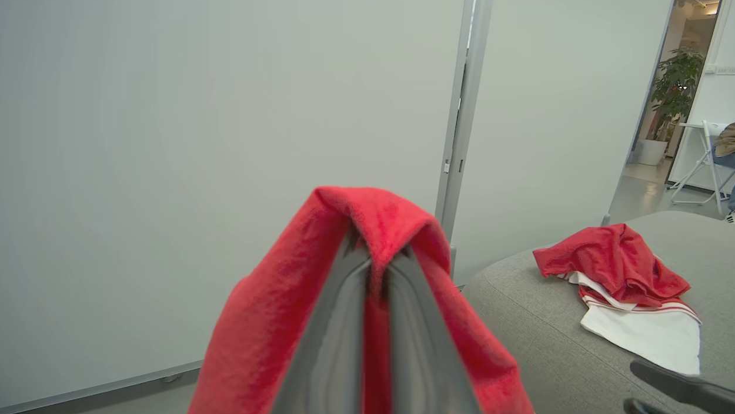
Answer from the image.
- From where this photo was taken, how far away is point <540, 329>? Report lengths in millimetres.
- 439 millimeters, roughly.
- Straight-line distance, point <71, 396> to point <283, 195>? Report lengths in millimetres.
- Around 553 millimeters.
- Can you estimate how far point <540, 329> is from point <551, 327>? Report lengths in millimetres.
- About 16 millimeters apart.
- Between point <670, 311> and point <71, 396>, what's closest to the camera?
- Point <670, 311> is the nearer one.
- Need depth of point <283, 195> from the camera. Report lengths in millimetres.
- Looks like 574 millimeters.
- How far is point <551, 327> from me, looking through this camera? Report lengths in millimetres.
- It's about 432 millimeters away.
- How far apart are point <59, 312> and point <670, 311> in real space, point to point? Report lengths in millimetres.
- Just about 958 millimeters.
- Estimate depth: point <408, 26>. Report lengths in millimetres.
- 576 millimeters from the camera.
